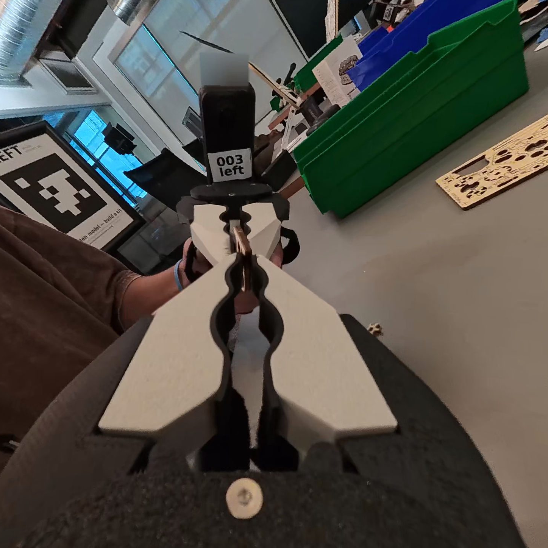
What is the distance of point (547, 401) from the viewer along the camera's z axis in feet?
0.538

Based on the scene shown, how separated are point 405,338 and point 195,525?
0.763 feet

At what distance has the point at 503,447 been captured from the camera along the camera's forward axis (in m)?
0.159

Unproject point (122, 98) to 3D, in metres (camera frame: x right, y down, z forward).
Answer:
(-2.355, -2.650, 4.637)

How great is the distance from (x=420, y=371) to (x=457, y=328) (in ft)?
0.136

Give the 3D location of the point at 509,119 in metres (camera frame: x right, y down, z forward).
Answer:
(0.276, -0.181, 0.398)

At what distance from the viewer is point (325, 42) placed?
326.7 centimetres

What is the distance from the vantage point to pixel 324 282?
38.2cm

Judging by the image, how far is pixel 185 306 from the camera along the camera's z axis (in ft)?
0.317

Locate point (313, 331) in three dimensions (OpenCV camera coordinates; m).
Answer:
(0.011, 0.017, 0.089)

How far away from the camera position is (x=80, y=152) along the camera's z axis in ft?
14.791

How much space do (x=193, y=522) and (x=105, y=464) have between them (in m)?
0.022

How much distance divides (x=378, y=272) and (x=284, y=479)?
0.301 metres

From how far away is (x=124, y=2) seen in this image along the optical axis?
3.572 metres

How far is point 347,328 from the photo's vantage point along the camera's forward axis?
0.091 meters

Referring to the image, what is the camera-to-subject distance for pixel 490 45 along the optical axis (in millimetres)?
384
